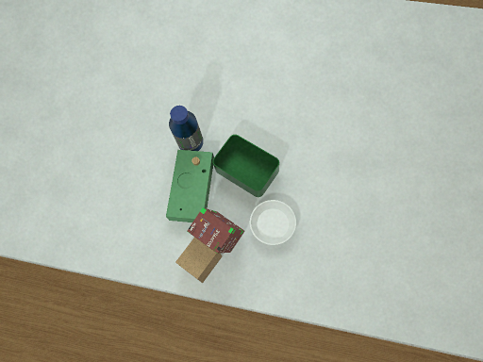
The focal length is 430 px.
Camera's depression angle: 69°
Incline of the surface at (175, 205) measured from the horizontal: 1°
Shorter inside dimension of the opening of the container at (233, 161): 0.070 m
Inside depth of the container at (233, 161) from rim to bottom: 0.034 m
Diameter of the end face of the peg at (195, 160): 0.014 m
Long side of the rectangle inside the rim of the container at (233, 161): 0.103 m
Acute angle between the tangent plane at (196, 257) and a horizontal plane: 0°
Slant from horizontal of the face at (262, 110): 0°
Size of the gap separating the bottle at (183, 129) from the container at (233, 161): 0.046 m
